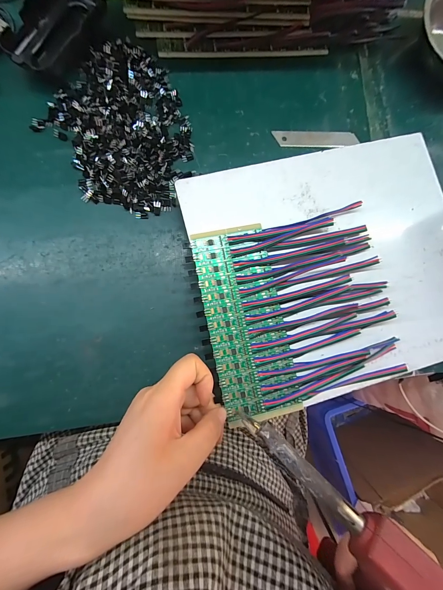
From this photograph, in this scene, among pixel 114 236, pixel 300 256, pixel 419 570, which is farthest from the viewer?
pixel 114 236

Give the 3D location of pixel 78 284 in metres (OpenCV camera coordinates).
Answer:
(-0.135, -0.010, 0.246)

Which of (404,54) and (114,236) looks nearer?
(114,236)

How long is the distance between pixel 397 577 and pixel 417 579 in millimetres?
12

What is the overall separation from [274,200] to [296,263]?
63 mm

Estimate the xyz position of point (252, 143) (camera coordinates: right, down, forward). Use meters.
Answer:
(0.034, -0.164, 0.283)

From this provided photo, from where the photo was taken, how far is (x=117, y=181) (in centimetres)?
25.2

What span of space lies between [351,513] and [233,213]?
23.6 cm

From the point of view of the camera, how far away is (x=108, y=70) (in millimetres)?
263

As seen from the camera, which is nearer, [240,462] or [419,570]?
[419,570]

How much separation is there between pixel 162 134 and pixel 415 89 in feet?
1.000

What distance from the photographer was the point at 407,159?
0.259m

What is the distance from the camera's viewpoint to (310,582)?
0.575ft

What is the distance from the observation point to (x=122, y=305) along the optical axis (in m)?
0.250

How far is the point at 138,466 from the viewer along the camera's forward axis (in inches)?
6.25

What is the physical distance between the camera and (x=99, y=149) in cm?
25.1

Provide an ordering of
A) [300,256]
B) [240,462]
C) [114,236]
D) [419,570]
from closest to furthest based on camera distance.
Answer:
1. [419,570]
2. [300,256]
3. [114,236]
4. [240,462]

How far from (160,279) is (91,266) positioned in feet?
0.215

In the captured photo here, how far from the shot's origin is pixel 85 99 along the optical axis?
26.1 centimetres

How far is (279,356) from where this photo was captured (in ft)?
0.739

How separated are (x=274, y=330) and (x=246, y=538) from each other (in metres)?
0.152

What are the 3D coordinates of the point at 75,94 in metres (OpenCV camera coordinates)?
(-0.147, -0.202, 0.262)

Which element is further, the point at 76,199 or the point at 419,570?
the point at 76,199
